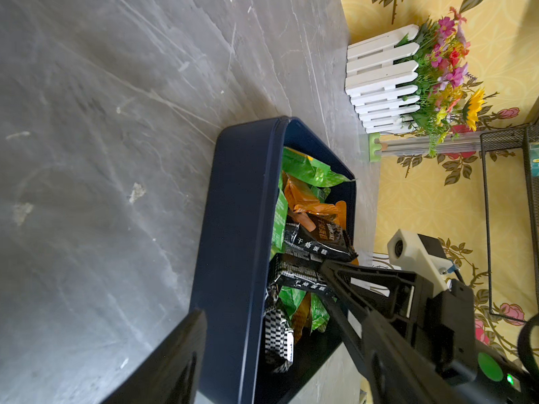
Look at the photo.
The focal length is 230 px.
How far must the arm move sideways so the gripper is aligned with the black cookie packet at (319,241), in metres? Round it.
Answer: 0.04 m to the right
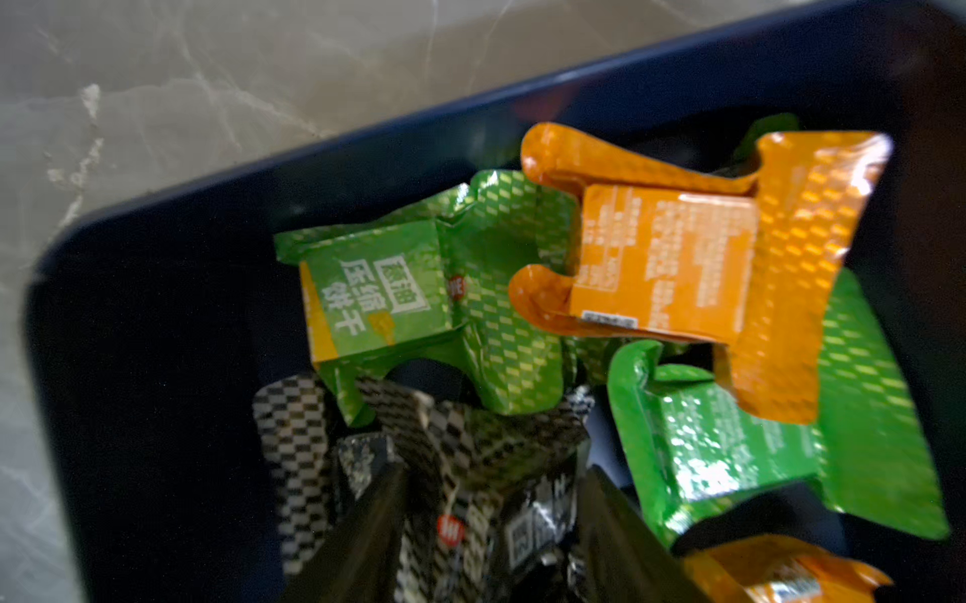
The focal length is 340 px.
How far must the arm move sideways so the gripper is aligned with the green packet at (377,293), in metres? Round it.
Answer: 0.03 m to the left
